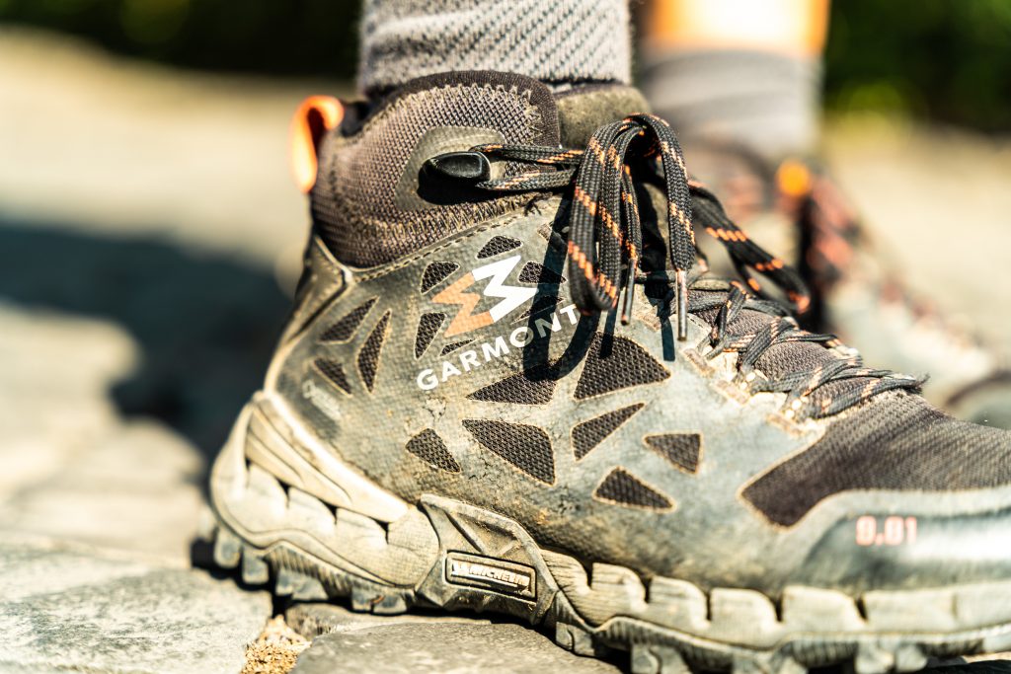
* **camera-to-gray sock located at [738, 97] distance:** 0.750 m.
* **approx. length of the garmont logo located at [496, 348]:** 0.054 m.
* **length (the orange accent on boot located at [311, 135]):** 0.035 m.
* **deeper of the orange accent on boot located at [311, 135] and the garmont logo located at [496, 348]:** The orange accent on boot.
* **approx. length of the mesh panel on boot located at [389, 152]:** 0.087 m.
